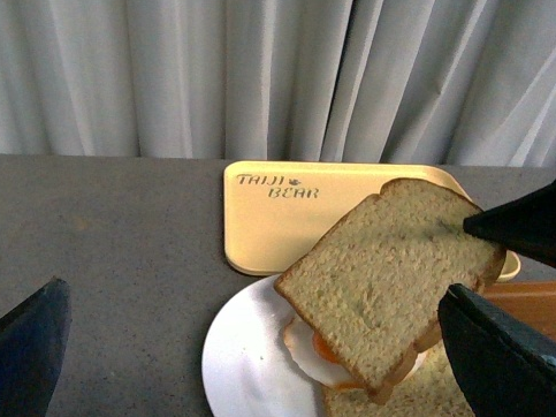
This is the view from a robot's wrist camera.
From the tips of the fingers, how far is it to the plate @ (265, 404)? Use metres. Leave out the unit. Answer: 0.270
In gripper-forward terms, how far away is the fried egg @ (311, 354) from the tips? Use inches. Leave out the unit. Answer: 6.7
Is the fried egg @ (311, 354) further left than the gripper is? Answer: No
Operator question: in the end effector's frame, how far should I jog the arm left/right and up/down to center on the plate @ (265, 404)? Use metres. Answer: right by 0.032; down by 0.229
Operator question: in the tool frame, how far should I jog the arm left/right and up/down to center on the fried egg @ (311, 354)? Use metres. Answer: right by 0.069; down by 0.211
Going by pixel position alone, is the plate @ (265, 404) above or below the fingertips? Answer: Below
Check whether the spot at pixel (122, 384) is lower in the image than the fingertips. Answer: Yes
